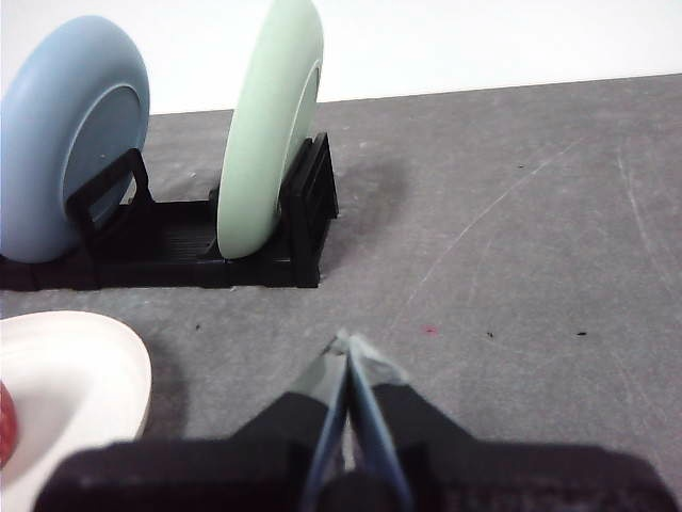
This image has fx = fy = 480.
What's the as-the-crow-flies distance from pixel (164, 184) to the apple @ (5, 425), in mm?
351 mm

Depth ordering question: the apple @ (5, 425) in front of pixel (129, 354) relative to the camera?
Yes

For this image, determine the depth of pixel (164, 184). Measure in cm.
55.6 cm

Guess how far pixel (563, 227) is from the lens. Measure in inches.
15.2 in

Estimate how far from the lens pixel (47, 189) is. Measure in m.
0.321 m

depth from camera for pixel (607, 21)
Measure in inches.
25.7 in

